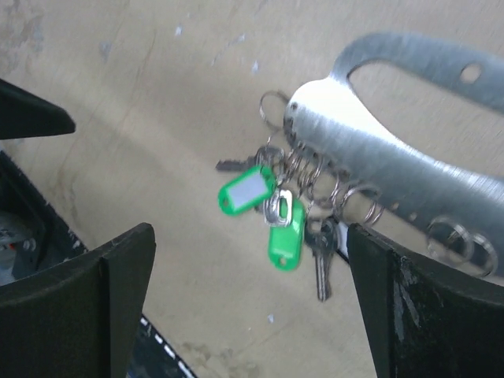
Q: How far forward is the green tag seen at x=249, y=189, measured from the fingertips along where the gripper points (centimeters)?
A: 5.9 cm
